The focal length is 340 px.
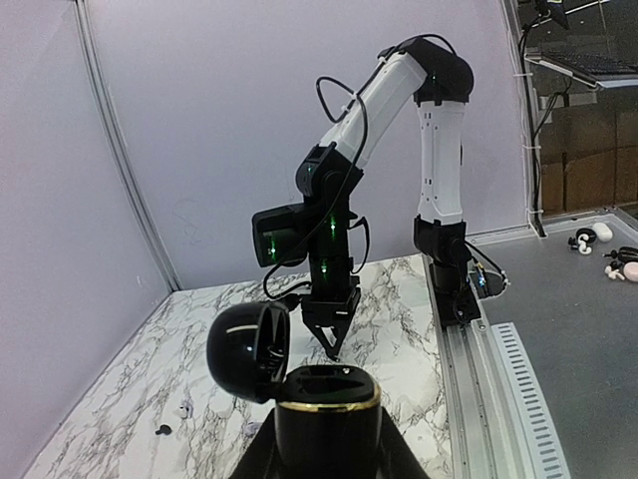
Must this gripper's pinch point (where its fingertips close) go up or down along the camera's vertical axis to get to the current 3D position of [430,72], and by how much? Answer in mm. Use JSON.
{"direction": "up", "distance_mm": 292}

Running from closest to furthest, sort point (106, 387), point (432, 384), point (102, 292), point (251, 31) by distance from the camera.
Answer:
point (432, 384), point (106, 387), point (251, 31), point (102, 292)

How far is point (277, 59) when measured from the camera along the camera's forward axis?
66.4 centimetres

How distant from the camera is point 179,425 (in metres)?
0.446

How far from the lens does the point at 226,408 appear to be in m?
0.465

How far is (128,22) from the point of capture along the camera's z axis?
652 mm

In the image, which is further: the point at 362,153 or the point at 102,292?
the point at 102,292

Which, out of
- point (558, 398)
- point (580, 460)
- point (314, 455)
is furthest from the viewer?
point (558, 398)

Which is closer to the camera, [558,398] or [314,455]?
[314,455]

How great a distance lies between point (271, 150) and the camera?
75.8 cm

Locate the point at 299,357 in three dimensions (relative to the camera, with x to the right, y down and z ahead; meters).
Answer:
(-0.043, 0.186, 0.539)

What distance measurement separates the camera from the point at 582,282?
483mm

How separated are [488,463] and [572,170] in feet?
8.638

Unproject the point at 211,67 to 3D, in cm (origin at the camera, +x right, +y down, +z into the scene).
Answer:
(-26.8, -42.2, 69.0)

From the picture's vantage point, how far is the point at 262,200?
81.7 centimetres

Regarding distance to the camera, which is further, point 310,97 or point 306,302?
point 310,97

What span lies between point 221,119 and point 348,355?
60.2cm

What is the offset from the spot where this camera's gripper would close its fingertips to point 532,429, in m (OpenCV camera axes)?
(0.240, 0.160, 0.207)

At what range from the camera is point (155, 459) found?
1.264 ft

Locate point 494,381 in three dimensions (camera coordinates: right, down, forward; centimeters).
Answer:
(22.4, 17.9, 38.3)

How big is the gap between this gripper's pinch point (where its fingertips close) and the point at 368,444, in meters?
0.023

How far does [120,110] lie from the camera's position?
767mm

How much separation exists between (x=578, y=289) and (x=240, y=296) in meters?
0.721

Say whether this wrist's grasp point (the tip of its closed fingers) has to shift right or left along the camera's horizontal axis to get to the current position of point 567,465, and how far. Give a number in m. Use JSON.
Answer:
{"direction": "right", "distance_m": 0.258}

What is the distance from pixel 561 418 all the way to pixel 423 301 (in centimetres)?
32.4

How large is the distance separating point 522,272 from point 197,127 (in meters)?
0.800

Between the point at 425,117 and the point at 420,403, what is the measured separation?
1.326 feet
